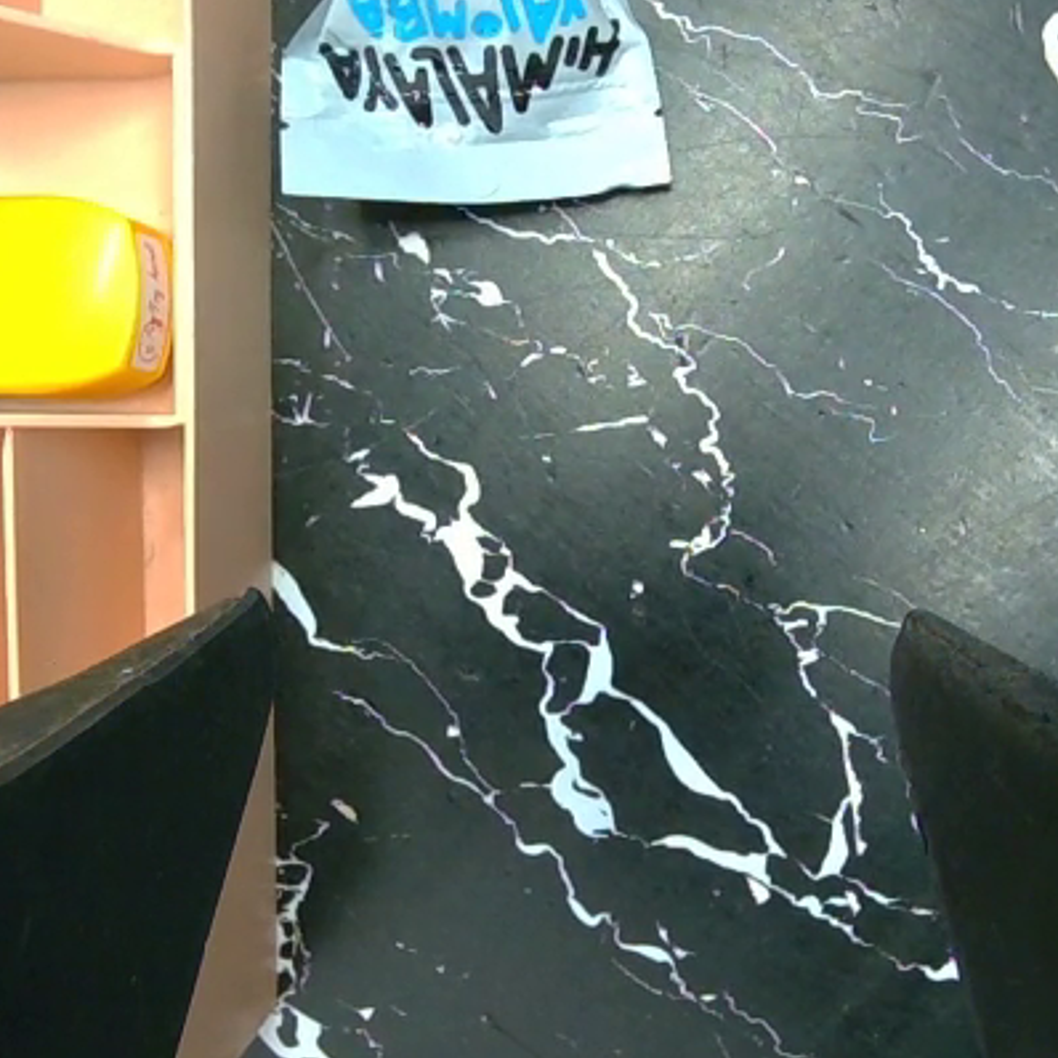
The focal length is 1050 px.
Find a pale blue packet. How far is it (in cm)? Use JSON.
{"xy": [477, 67], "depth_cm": 23.8}
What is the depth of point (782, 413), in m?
0.25
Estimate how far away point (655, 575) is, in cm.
26.0
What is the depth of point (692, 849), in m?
0.27
